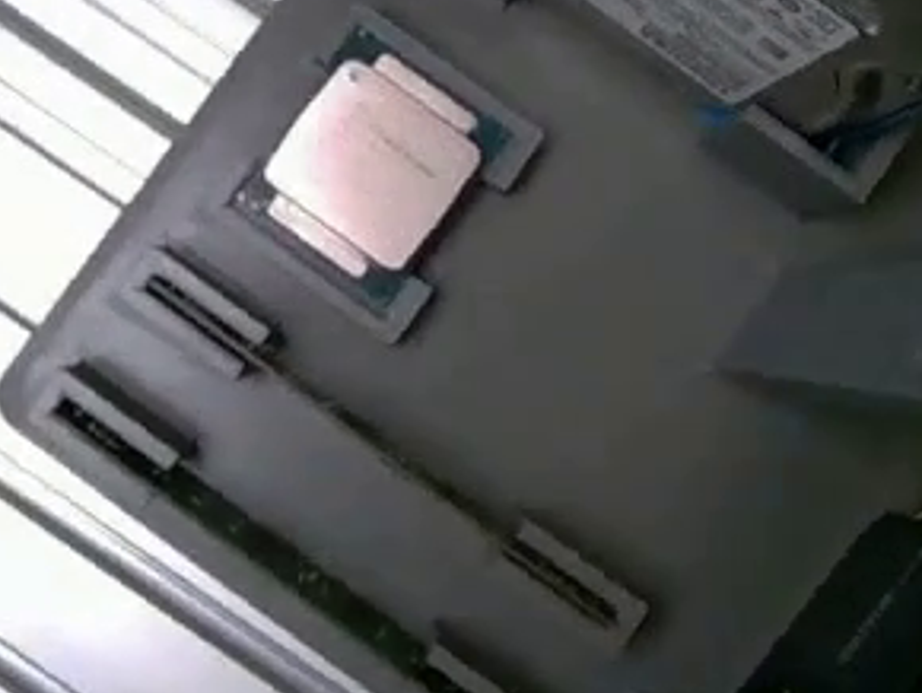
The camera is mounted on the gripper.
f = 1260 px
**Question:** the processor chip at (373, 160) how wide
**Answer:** Close to 42 mm.

